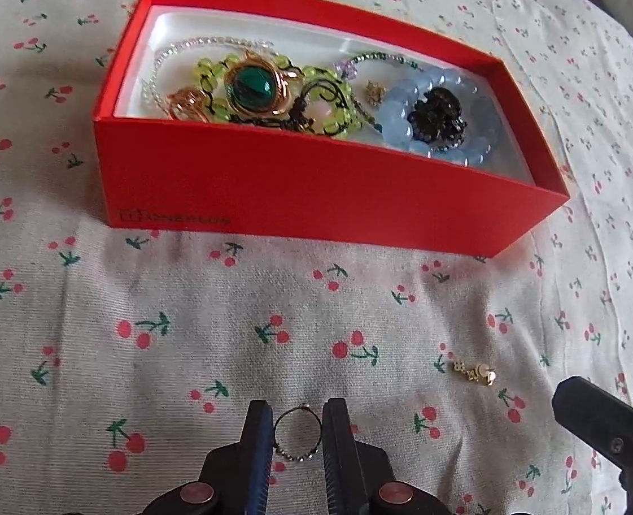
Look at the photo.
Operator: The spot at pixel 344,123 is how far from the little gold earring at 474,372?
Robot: Approximately 117 millimeters
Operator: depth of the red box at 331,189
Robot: Approximately 141 millimeters
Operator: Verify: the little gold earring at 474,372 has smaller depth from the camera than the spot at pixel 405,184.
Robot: No
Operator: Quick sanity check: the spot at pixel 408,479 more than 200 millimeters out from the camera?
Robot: No
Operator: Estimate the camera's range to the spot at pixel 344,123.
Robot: Approximately 150 millimeters
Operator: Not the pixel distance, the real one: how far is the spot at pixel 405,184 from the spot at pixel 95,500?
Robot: Approximately 147 millimeters
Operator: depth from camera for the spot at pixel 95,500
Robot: Approximately 99 millimeters
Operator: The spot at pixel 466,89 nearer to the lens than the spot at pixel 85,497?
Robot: No
